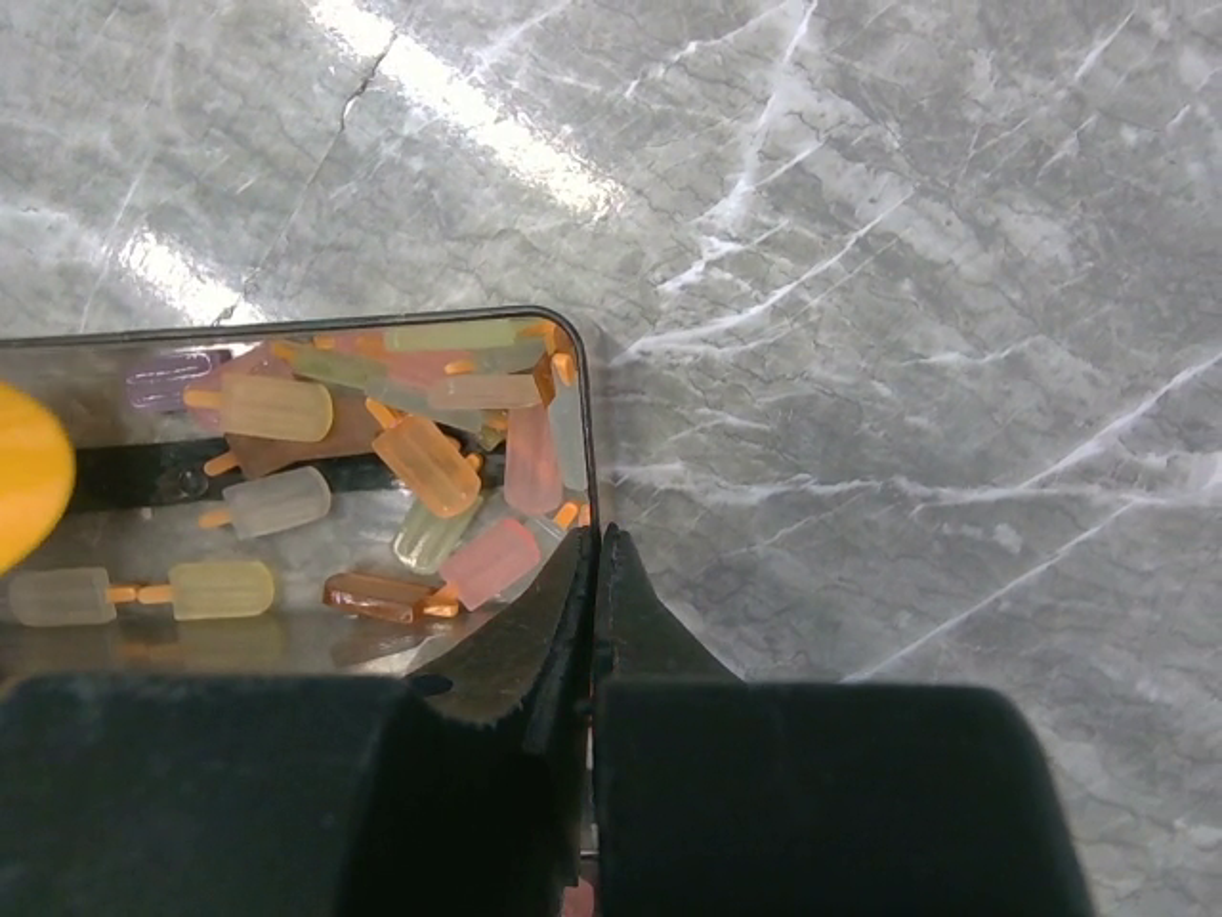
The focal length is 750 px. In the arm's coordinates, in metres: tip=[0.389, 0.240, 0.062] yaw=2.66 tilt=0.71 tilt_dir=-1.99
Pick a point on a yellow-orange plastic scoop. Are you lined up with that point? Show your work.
Yellow-orange plastic scoop: pixel (35, 449)
Where the gripper would land if it went straight down: (618, 494)
Gap right in the image ≈ -0.132 m
Gap up in the image ≈ 0.017 m
Image right, in the arm's axes = (cos(yaw), sin(yaw)) = (cos(2.66), sin(2.66)) = (-0.886, 0.463)
Image up, in the arm's axes = (-sin(yaw), cos(yaw)) = (-0.463, -0.886)
Move = gap right · image right + gap up · image up = -0.132 · (-0.886, 0.463) + 0.017 · (-0.463, -0.886) = (0.109, -0.076) m
Goal = tip + move = (0.389, 0.240) + (0.109, -0.076) = (0.498, 0.164) m
Distance to move = √(0.109² + (-0.076)²) = 0.133 m
Lined up (within 0.02 m)? 0.133 ≥ 0.02, so no
